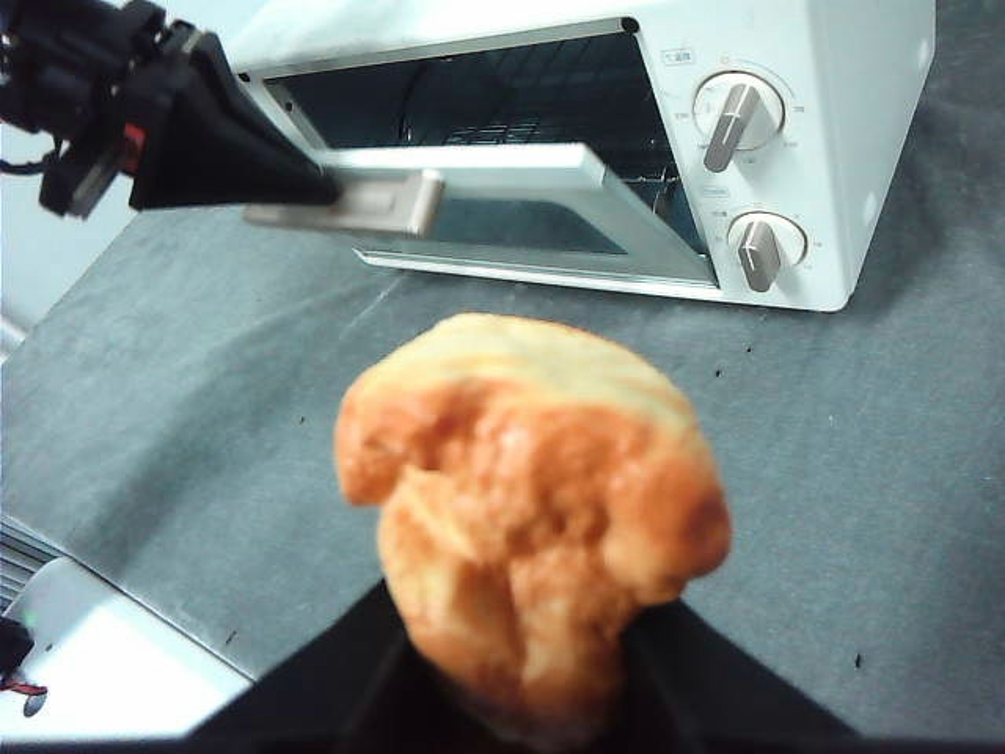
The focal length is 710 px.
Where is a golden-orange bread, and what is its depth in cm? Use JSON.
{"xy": [526, 489], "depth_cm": 7.7}
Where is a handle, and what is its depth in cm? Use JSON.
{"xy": [385, 206], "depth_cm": 36.5}
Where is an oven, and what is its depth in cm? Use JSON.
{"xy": [856, 142], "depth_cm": 31.2}
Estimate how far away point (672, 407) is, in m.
0.090
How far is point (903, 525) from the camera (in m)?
0.316
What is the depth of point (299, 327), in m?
0.597
